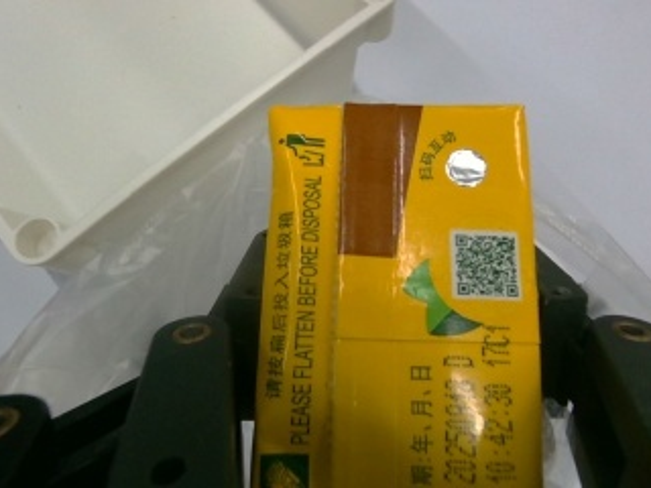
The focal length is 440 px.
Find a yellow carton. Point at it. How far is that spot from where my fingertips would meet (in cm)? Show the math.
Where the fingertips would meet: at (396, 269), depth ≈ 11.2 cm
Yellow carton: at (399, 383), depth ≈ 7.0 cm
Forward = object depth − fingertip depth = 7.0 − 11.2 = -4.2 cm
Right of the fingertips ≈ -0.3 cm
Down from the fingertips ≈ 1.5 cm
Total distance = √(forward² + right² + down²) = √((-4.2)² + (-0.3)² + 1.5²) = 4.5 cm
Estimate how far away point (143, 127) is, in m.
0.260
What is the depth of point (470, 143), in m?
0.078
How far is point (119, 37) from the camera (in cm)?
27.6
